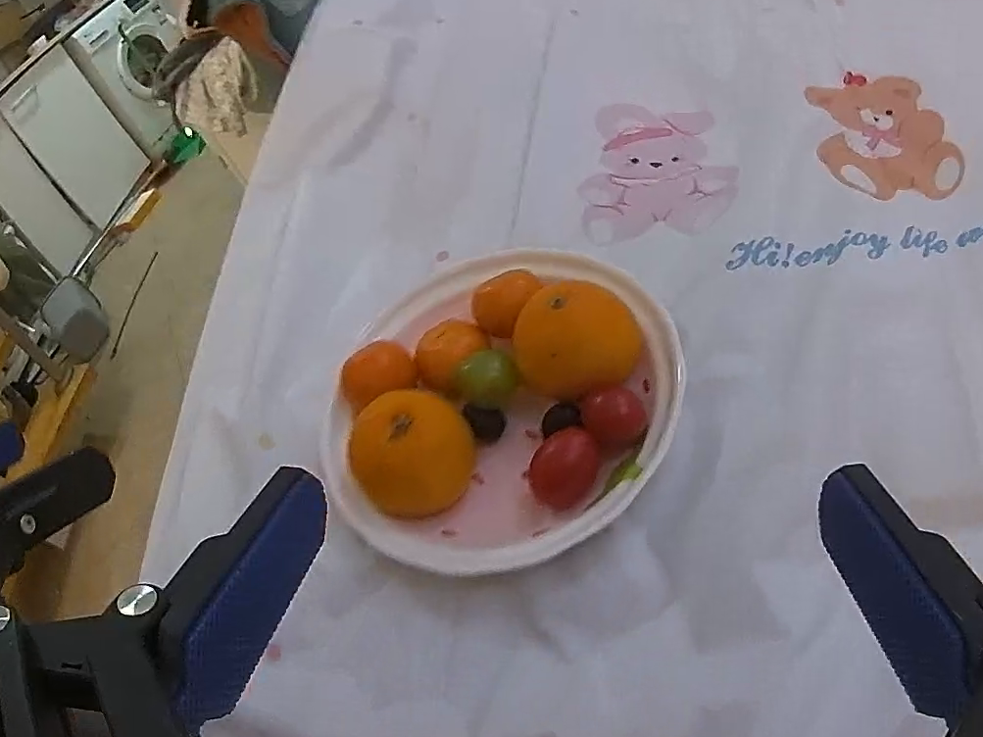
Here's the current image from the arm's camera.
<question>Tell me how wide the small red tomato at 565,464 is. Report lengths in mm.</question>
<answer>Probably around 30 millimeters.</answer>
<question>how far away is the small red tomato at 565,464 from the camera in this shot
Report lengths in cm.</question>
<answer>Maybe 26.7 centimeters.</answer>
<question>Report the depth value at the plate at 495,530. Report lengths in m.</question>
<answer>Around 0.274 meters.</answer>
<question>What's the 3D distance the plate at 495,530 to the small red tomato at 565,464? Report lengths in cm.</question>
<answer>It comes to 5.0 centimeters.</answer>
